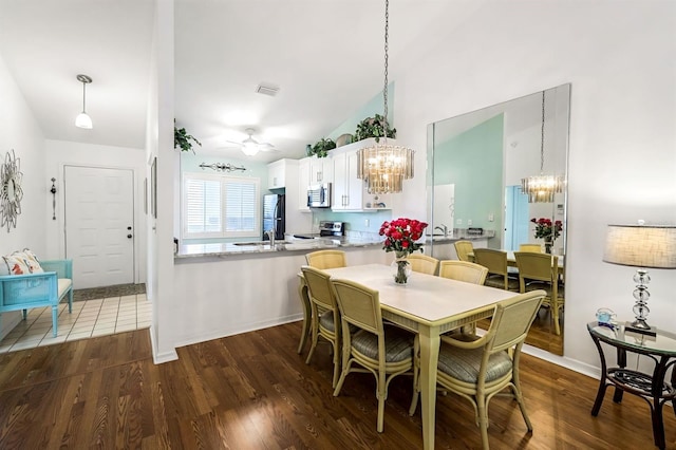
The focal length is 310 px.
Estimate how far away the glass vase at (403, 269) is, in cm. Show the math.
Opposite edges: (402, 251), (403, 284)
Real size ≈ 26.4 cm
Size in the image = √((403 − 402)² + (284 − 251)²) = 33 px
Depth = focal length × real size ÷ size in the image = 310 × 26.4 ÷ 33 = 248.0 cm
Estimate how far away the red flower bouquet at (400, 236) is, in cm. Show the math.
Opposite edges: (378, 230), (424, 230)
Real size ≈ 35.2 cm
Size in the image = 424 − 378 = 46 px
Depth = focal length × real size ÷ size in the image = 310 × 35.2 ÷ 46 = 237.2 cm
